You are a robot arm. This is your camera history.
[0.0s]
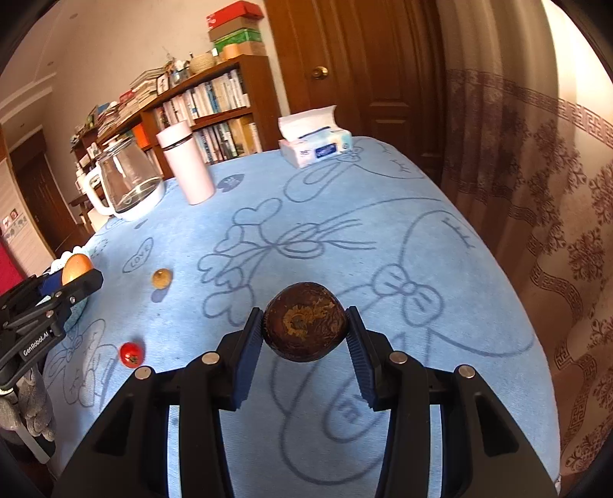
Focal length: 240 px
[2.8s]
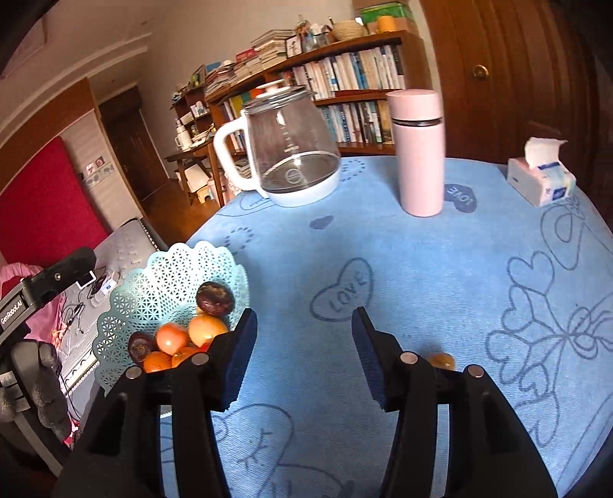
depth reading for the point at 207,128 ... 2.08 meters
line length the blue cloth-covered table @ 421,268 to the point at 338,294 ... 0.09 meters
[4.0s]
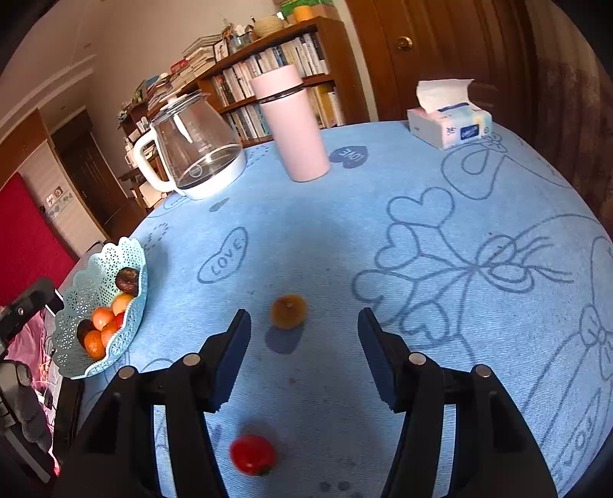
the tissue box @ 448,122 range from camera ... 0.25 meters
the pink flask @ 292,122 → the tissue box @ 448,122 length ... 0.22 meters
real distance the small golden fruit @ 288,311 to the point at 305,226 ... 0.11 meters
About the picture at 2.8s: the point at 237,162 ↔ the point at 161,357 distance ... 1.95 meters
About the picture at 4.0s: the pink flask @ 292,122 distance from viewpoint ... 0.26 meters
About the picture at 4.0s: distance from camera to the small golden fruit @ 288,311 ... 0.16 meters
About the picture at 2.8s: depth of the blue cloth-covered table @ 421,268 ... 0.23 meters
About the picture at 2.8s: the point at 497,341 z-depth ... 0.14 meters
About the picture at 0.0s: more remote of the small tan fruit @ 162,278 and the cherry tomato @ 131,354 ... the small tan fruit
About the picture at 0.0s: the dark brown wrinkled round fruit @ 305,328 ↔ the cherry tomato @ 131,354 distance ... 0.20 meters
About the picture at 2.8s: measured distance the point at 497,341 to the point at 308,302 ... 0.19 meters
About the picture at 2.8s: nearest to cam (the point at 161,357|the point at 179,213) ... the point at 161,357
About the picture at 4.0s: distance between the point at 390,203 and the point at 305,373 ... 0.18 meters
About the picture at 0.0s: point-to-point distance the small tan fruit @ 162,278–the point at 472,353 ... 0.33 meters
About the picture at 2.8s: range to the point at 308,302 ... 0.24 meters
